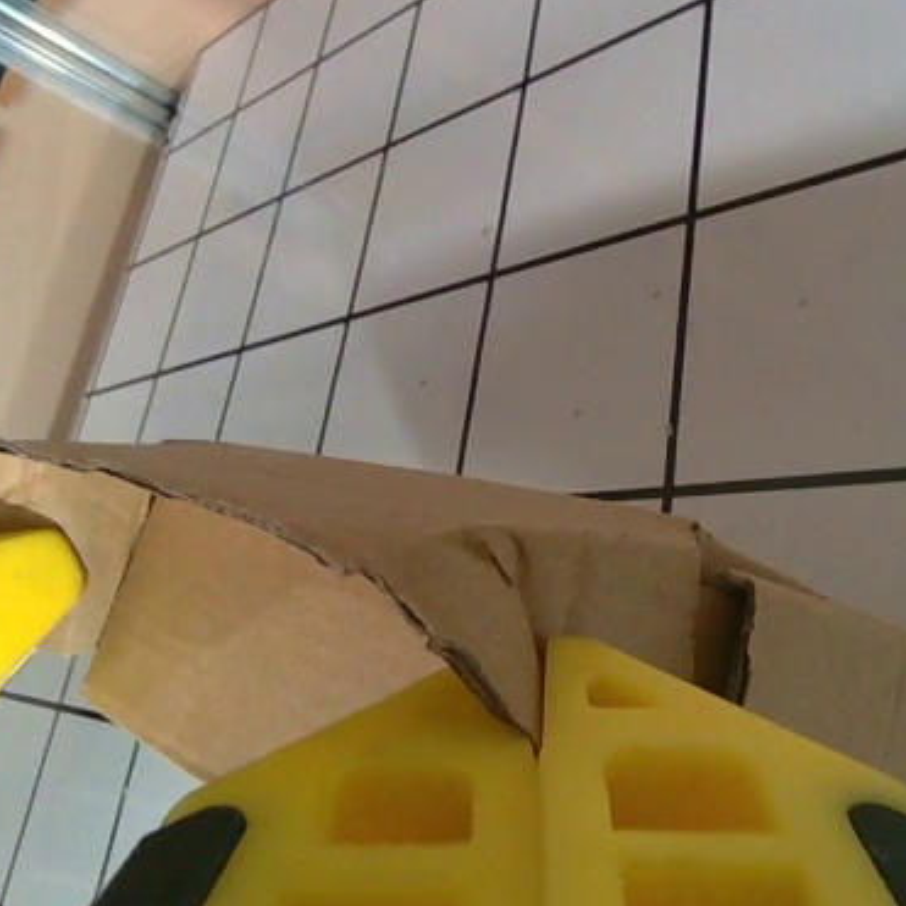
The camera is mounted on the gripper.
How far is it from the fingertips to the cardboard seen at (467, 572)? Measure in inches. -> The cardboard seen at (467, 572) is 0.8 inches away.
